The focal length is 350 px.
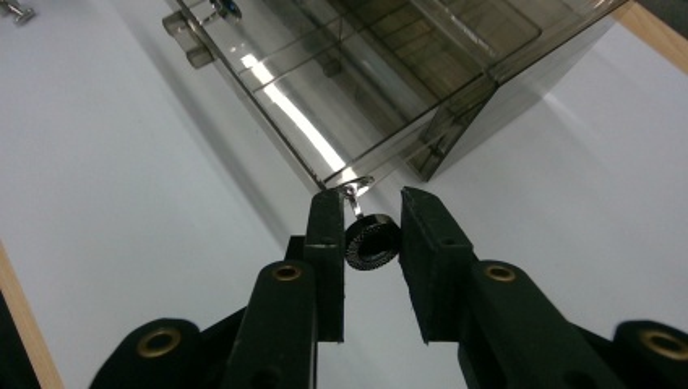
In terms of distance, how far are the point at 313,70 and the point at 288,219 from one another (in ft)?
0.402

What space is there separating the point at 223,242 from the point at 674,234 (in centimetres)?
30.6

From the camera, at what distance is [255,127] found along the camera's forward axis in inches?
9.85

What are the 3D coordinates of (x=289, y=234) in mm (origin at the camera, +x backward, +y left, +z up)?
(-223, 34, -25)

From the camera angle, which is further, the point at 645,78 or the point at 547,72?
the point at 645,78

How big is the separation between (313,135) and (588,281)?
0.206 m

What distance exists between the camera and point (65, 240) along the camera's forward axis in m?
0.210

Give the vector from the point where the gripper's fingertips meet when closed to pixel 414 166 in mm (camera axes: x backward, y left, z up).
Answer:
(-131, -40, 26)

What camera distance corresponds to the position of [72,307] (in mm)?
196

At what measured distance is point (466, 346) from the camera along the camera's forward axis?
71 millimetres

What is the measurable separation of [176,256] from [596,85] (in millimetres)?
346

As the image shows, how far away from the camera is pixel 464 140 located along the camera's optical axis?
208 mm

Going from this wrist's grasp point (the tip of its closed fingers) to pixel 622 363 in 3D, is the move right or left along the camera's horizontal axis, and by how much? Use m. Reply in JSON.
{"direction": "right", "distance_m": 0.036}

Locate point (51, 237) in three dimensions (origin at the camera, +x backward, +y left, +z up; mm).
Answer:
(-210, 175, -26)

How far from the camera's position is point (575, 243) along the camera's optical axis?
23.6cm

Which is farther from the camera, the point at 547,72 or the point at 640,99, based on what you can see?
the point at 640,99

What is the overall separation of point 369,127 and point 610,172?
183 millimetres

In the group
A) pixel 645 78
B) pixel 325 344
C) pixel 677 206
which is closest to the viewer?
pixel 325 344

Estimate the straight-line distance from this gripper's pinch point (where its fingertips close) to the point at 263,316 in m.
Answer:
0.060

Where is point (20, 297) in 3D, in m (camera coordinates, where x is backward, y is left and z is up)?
(-0.196, 0.180, -0.058)

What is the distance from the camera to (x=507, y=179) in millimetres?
250

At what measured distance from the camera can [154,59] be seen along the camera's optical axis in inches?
10.48

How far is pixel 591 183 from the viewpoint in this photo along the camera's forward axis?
10.02 inches

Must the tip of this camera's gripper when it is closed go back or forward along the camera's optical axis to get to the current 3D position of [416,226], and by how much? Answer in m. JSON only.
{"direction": "back", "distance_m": 0.025}

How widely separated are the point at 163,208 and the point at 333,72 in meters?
0.156

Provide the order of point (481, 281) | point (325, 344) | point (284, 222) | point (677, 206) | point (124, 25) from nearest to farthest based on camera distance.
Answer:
point (481, 281) < point (325, 344) < point (284, 222) < point (677, 206) < point (124, 25)

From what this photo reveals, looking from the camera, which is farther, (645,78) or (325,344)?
(645,78)
